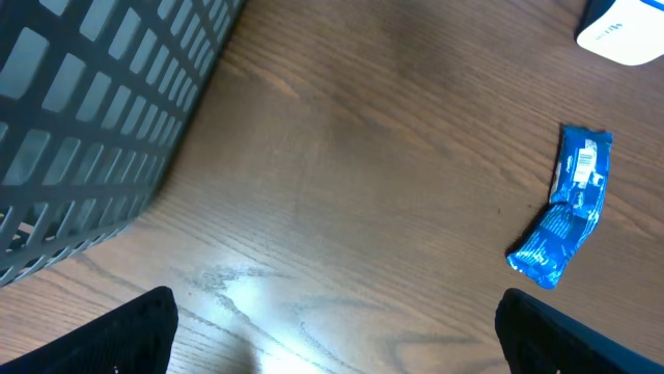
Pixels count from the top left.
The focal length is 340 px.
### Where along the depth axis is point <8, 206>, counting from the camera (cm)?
14.8cm

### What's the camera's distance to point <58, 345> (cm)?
6.5cm

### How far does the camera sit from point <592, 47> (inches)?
15.4in

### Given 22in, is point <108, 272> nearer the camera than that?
yes

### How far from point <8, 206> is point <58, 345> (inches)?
4.9in

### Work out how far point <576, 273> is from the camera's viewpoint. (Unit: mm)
392mm

